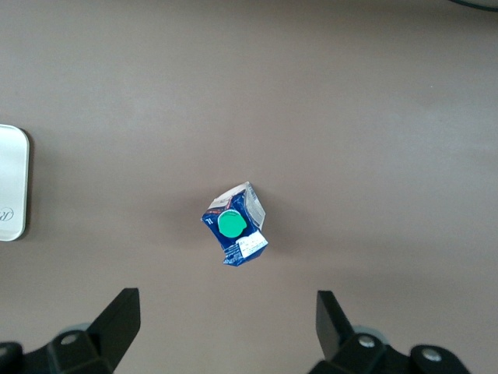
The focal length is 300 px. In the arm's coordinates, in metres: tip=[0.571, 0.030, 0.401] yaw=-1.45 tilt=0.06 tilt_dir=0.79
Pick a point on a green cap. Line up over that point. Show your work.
Green cap: at (232, 224)
Spot straight below the gripper: (246, 224)
Error right in the image ≈ -0.018 m
Error up in the image ≈ 0.001 m
Image right, in the arm's axes = (cos(yaw), sin(yaw)) = (cos(-1.45), sin(-1.45)) = (0.121, -0.993)
Image up, in the arm's axes = (-sin(yaw), cos(yaw)) = (0.993, 0.121)
Move = error right × image right + error up × image up = -0.018 × (0.121, -0.993) + 0.001 × (0.993, 0.121) = (-0.001, 0.018) m
Target = tip + move = (0.571, 0.030) + (-0.001, 0.018) = (0.570, 0.048) m
Length of the move = √((-0.001)² + 0.018²) = 0.018 m
Already lined up (within 0.02 m)? 0.018 < 0.02, so yes
